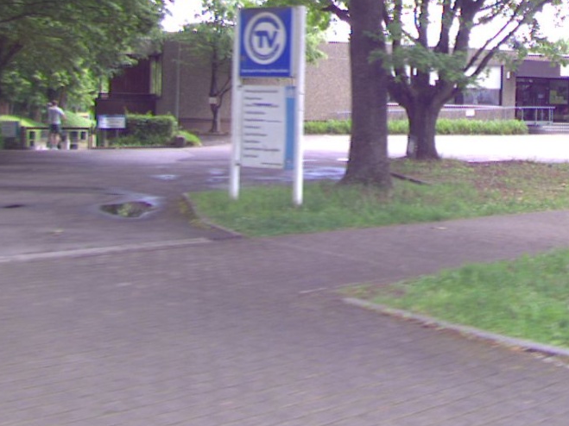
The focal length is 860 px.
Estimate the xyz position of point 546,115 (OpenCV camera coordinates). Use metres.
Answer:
(15.21, -5.37, 48.03)

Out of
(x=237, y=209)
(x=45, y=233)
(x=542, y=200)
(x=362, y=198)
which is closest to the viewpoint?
(x=45, y=233)

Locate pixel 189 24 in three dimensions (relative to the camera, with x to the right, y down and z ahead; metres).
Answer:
(-3.74, -7.29, 34.87)

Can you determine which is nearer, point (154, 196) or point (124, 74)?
point (154, 196)

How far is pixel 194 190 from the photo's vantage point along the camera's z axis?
15.3 m

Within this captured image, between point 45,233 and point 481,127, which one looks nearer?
point 45,233

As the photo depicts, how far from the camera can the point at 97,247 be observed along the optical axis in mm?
9711

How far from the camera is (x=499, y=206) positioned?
1332 centimetres

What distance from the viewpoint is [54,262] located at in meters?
8.78

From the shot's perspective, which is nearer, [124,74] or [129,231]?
[129,231]

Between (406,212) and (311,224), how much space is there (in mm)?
1669

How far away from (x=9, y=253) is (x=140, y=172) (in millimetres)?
10666

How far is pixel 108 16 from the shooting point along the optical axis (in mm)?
29361

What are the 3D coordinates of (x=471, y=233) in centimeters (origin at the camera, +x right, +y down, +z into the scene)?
(228, 25, 1036)

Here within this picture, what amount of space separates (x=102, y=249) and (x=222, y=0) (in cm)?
2763

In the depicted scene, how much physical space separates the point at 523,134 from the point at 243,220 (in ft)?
99.1

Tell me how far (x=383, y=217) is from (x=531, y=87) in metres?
38.7

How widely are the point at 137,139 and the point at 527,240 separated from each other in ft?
85.6

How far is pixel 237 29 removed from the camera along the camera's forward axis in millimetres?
13151

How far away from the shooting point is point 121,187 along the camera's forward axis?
1663 cm

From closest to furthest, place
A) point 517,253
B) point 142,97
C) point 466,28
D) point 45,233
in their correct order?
point 517,253 < point 45,233 < point 466,28 < point 142,97

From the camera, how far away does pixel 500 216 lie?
12.1 metres

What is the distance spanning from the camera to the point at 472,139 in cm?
3605
